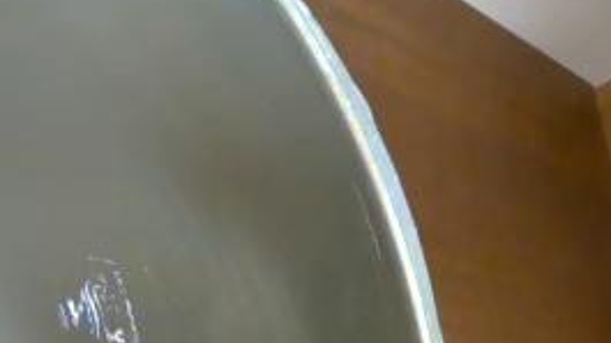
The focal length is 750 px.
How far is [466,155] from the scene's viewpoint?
2.021ft

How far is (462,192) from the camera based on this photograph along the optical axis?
1.932 ft

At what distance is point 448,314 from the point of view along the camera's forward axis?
1.700 ft

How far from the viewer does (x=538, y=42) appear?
77.9cm

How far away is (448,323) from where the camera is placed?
51.5 centimetres

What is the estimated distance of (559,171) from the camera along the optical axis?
28.08 inches

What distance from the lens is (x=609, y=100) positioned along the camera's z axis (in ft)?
2.71

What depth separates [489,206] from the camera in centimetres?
61.0

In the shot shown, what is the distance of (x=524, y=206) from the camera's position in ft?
2.12
